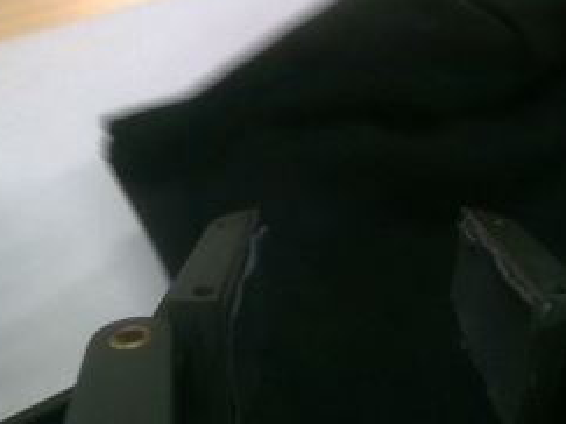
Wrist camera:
the surface at column 238, row 166 depth value: 20 cm
the surface at column 133, row 64–the surface at column 390, row 408 distance: 19 cm
the surface at column 294, row 210 depth (from camera): 19 cm
distance from camera to the surface at column 31, row 245: 19 cm
the surface at column 541, row 397 depth: 7 cm
farthest of the surface at column 78, row 269 and the surface at column 133, row 64: the surface at column 133, row 64
